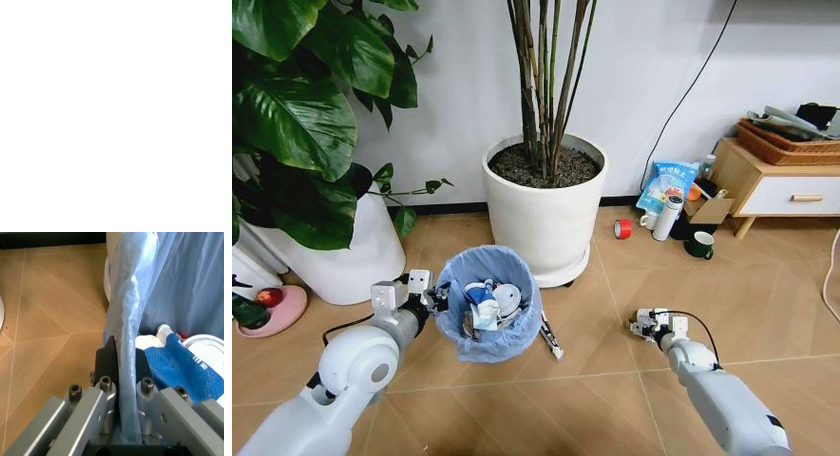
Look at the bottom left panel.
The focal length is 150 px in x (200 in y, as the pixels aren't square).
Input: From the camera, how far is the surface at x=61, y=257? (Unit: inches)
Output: Around 29.1 in
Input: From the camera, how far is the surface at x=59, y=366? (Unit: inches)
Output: Around 19.8 in
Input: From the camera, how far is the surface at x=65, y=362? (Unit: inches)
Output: Around 20.1 in
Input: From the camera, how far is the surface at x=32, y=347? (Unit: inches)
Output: Around 20.5 in
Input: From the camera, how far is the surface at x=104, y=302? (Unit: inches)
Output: Around 25.4 in
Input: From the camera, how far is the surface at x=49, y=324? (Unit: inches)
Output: Around 22.4 in
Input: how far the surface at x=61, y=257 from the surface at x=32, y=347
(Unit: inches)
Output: Around 15.8 in
